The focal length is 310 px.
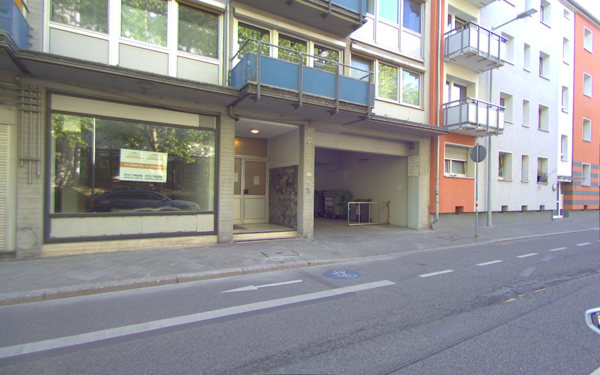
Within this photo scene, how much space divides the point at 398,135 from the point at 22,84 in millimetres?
10670

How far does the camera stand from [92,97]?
6.83 m

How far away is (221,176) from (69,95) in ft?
11.9

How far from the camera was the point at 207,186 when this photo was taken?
866 centimetres

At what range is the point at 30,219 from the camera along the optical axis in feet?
20.4

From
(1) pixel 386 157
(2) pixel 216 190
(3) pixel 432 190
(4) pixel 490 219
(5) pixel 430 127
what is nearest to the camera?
(2) pixel 216 190

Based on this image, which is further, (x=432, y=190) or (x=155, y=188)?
(x=155, y=188)

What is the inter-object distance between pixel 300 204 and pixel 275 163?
2202mm

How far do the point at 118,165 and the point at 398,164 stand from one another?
10.3 metres

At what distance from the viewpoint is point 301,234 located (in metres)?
9.49

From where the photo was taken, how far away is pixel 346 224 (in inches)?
476

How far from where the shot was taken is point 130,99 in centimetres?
721

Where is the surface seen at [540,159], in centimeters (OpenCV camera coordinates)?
(1336, -161, 1729)

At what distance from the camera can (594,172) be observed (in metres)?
20.8

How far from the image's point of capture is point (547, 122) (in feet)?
56.6

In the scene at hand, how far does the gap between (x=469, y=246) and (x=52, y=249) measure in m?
10.5

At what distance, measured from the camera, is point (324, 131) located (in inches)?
414

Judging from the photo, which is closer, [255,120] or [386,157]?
[255,120]

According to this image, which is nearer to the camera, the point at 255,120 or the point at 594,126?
the point at 255,120

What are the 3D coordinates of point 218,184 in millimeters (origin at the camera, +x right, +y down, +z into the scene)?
(-2214, -141, 8151)

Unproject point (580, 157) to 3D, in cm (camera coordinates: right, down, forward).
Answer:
(1776, -201, 1961)

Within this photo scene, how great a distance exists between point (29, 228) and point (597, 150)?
98.0 ft

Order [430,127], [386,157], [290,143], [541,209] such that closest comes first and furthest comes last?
[290,143]
[430,127]
[386,157]
[541,209]
